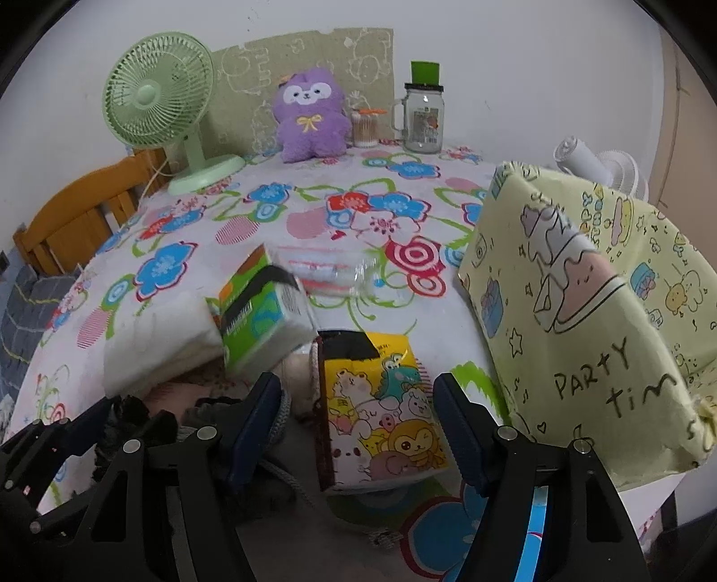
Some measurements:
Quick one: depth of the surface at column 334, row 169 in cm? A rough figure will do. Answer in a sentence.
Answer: The surface at column 334, row 169 appears at a camera distance of 39 cm.
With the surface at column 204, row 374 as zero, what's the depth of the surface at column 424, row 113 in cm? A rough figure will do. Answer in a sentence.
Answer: Seen from the camera, the surface at column 424, row 113 lies further off than the surface at column 204, row 374 by about 24 cm.
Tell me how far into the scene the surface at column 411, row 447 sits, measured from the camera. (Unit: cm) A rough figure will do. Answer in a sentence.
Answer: The range from the camera to the surface at column 411, row 447 is 10 cm.
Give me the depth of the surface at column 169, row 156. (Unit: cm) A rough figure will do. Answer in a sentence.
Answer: The distance from the camera to the surface at column 169, row 156 is 49 cm.
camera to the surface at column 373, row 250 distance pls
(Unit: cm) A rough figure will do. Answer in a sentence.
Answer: In this image, the depth of the surface at column 373, row 250 is roughly 23 cm.
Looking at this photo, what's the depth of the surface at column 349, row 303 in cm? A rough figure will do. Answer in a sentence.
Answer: The surface at column 349, row 303 sits 19 cm from the camera.
